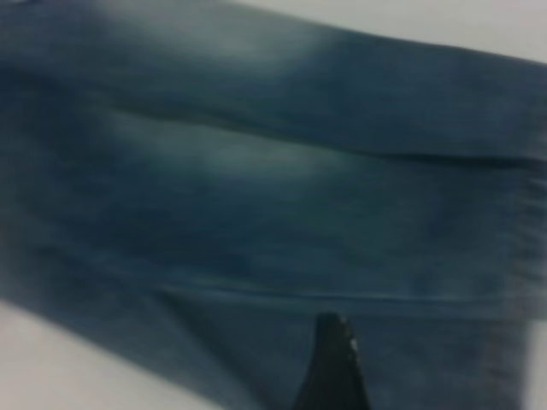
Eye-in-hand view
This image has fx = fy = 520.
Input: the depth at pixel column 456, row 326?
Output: Roughly 0.248 m from the viewpoint.
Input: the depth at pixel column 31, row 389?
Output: Roughly 0.253 m from the viewpoint.
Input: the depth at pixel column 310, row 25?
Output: Roughly 0.306 m from the viewpoint.
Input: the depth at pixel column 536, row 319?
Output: Roughly 0.249 m from the viewpoint.
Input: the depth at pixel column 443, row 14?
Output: Roughly 0.306 m from the viewpoint.
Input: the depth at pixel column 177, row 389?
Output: Roughly 0.249 m from the viewpoint.
